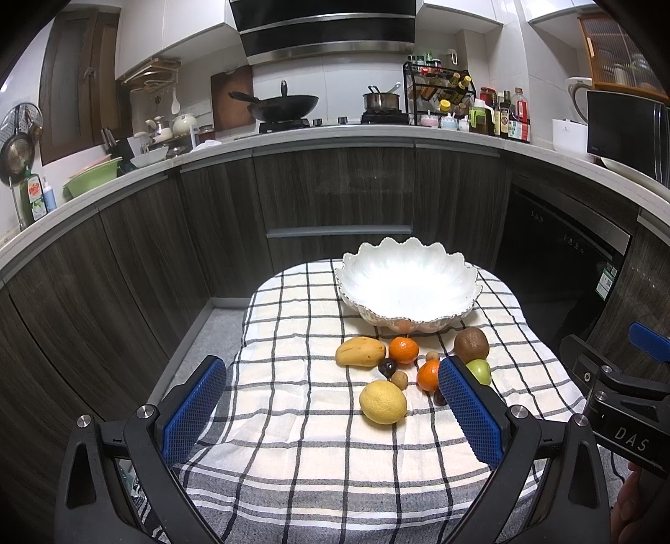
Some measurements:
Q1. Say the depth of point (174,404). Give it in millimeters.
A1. roughly 71 millimeters

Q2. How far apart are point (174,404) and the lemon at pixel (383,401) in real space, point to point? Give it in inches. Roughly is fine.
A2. roughly 10 inches

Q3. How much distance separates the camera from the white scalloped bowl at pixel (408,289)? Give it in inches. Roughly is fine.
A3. roughly 21 inches

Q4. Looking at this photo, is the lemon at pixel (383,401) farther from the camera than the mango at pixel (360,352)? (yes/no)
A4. no

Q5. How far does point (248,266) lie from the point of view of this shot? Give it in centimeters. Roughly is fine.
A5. roughly 114 centimeters

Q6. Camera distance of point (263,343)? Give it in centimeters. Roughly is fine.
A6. roughly 44 centimeters

